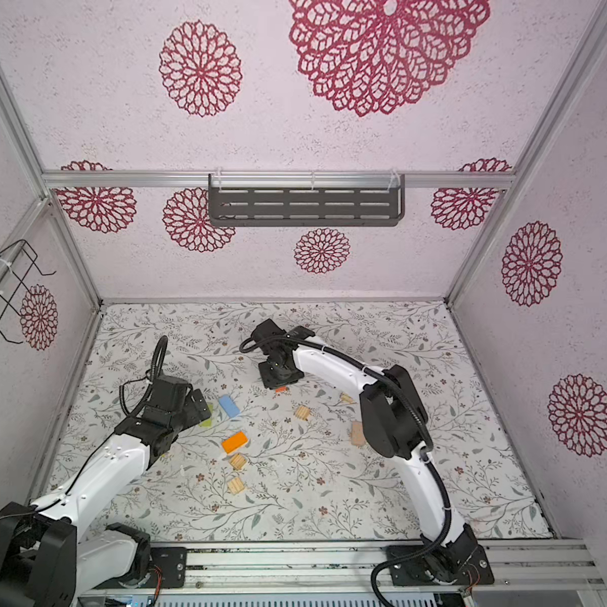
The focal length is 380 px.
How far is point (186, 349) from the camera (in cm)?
111.5
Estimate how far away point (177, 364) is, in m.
1.08
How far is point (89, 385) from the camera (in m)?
1.04
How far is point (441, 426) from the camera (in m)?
0.95
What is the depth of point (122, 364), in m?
1.08
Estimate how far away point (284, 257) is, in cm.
116.6
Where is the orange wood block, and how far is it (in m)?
(230, 444), 0.926 m
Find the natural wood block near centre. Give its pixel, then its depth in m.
(237, 461), 0.884 m
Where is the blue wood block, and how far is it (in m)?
(230, 407), 0.983 m
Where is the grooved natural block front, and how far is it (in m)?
(235, 485), 0.851 m
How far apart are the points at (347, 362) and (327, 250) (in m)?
0.59
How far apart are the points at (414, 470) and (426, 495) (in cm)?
5.3
